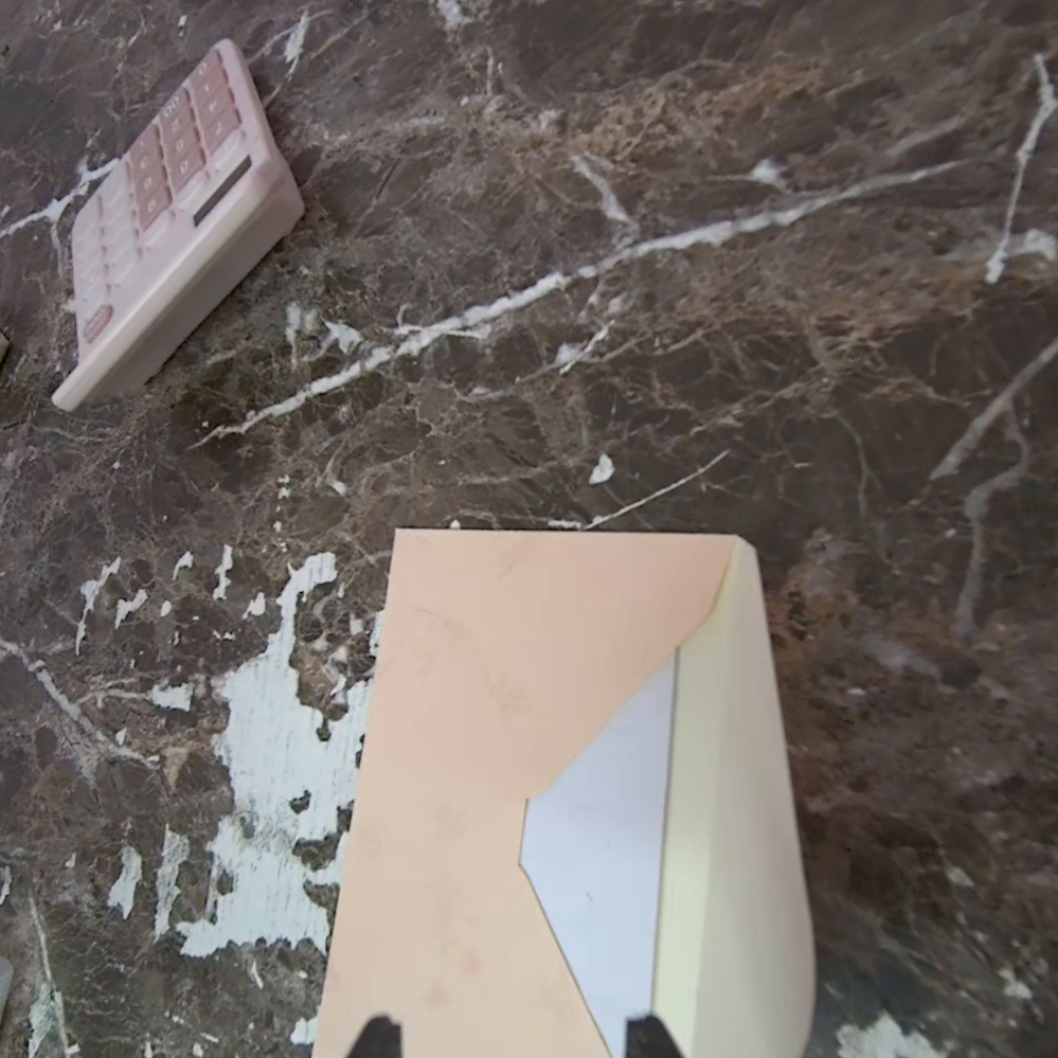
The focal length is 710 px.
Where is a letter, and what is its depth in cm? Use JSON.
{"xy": [607, 837], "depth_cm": 18.8}
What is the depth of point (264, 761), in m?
0.25
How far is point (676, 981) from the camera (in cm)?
17.4
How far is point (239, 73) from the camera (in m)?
0.30
